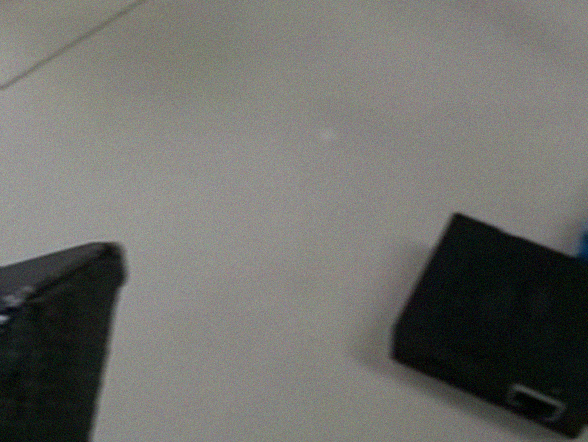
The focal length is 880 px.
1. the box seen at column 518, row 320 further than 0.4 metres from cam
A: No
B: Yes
A
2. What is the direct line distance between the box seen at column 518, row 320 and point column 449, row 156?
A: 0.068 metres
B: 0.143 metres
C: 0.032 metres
A
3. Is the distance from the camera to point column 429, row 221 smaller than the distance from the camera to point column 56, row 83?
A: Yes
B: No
A
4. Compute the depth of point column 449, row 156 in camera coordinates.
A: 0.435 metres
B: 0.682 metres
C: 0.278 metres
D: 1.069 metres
C
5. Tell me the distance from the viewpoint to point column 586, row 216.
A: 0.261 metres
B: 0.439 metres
A
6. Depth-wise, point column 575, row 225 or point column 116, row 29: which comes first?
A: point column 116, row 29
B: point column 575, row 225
B
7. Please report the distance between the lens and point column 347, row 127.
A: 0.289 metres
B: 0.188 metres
A
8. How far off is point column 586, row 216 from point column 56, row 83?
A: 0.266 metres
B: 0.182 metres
B
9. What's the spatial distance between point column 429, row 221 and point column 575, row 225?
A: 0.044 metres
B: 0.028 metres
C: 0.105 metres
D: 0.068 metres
A
